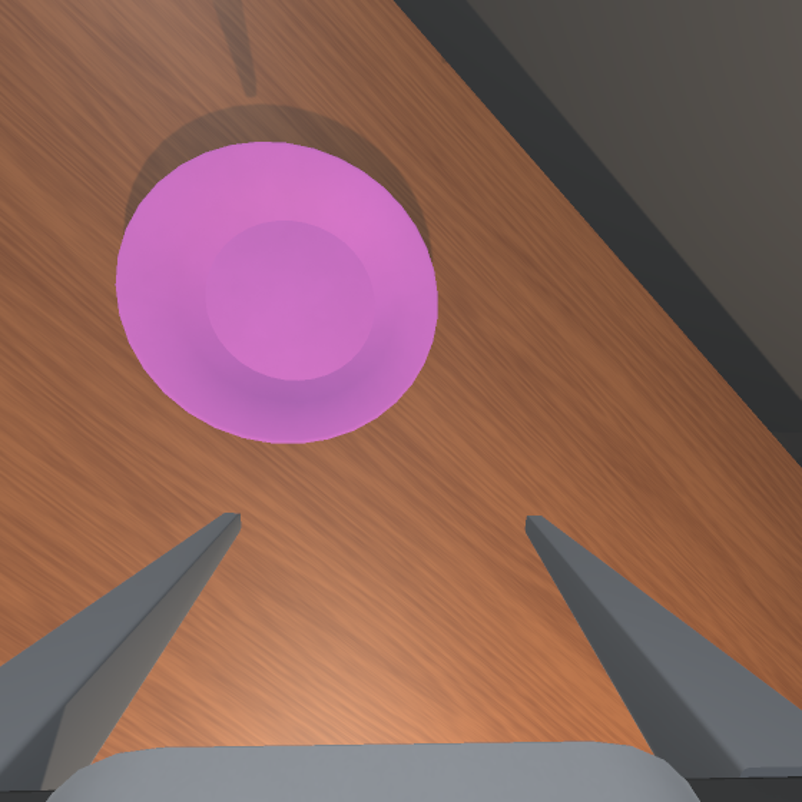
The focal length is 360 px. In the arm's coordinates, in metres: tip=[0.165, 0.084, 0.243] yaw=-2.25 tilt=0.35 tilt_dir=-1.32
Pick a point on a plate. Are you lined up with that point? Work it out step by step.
Plate: at (277, 292)
Spot straight below the gripper: (344, 469)
Gap right in the picture: about -0.055 m
Gap up in the picture: about 0.135 m
Picture right, in the arm's axes = (cos(yaw), sin(yaw)) = (cos(-2.25), sin(-2.25)) = (-0.628, -0.778)
Picture up, in the arm's axes = (-sin(yaw), cos(yaw)) = (0.778, -0.628)
Move = gap right * picture right + gap up * picture up = -0.055 * (-0.628, -0.778) + 0.135 * (0.778, -0.628) = (0.140, -0.042) m
Goal = tip + move = (0.165, 0.084) + (0.140, -0.042) = (0.305, 0.042) m
Length of the move = sqrt(0.140^2 + (-0.042)^2) = 0.146 m
Lined up (within 0.02 m)? 0.146 >= 0.02, so no
